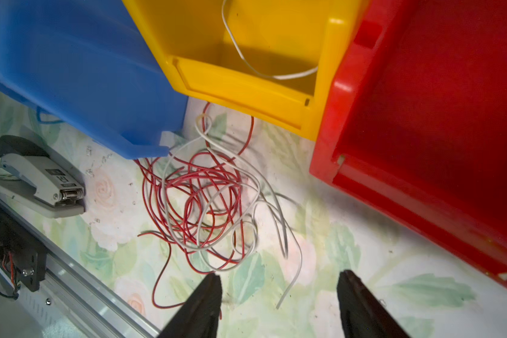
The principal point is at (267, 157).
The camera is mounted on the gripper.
### If the gripper had to move its fingertip point to the stapler, what x, y, z displacement in millimeters along the camera axes (x right, y down, z forward) would that be?
(-274, -29, 141)

